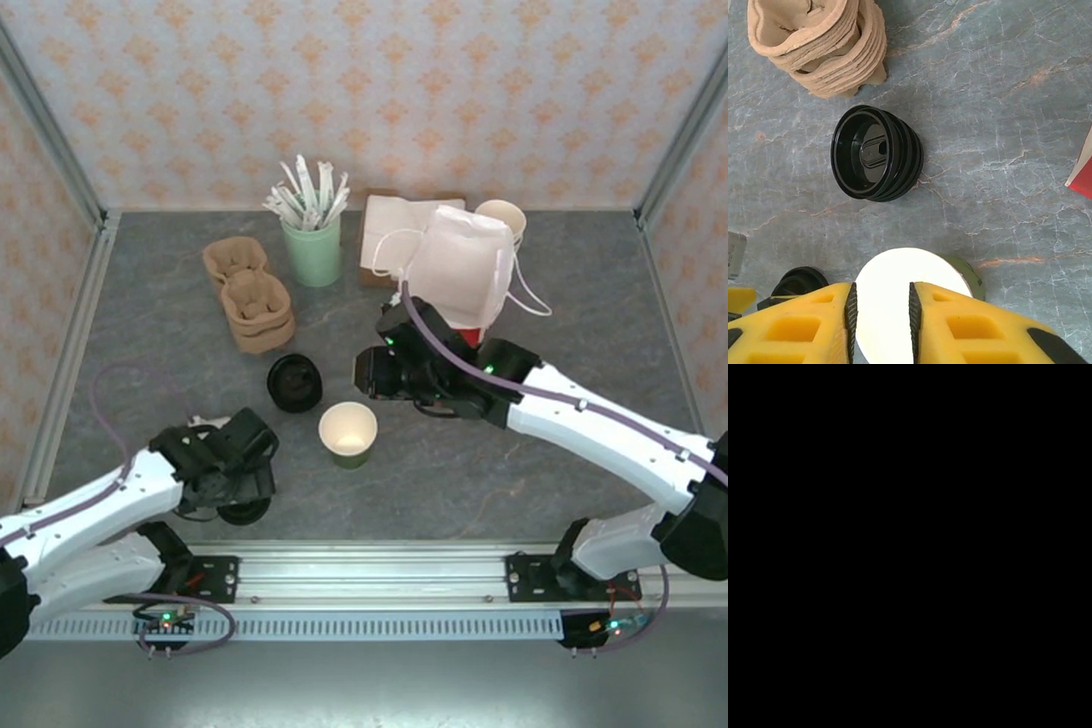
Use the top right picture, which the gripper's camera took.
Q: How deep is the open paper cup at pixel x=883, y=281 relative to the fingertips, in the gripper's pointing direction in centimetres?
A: 8.7 centimetres
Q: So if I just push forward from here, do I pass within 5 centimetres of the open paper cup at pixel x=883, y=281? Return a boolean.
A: false
